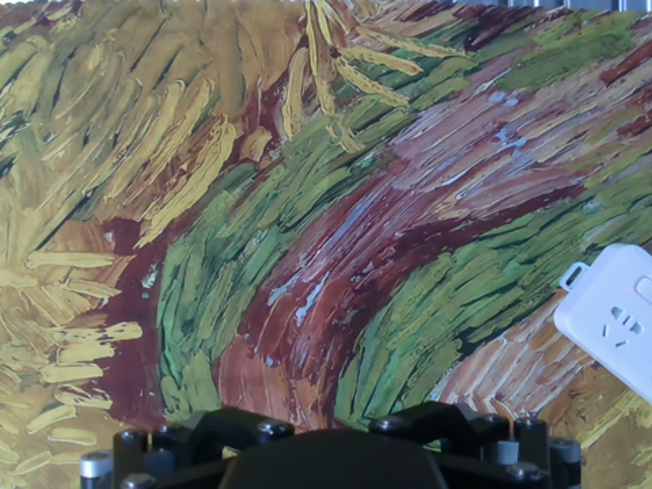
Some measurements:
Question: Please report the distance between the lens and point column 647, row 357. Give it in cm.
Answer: 39.9 cm

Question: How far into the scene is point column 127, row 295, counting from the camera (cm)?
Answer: 43.1 cm

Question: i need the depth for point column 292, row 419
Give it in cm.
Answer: 43.0 cm

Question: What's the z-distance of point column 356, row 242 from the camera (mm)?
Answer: 428 mm

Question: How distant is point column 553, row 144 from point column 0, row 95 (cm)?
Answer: 38.4 cm

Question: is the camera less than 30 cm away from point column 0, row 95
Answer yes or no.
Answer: No

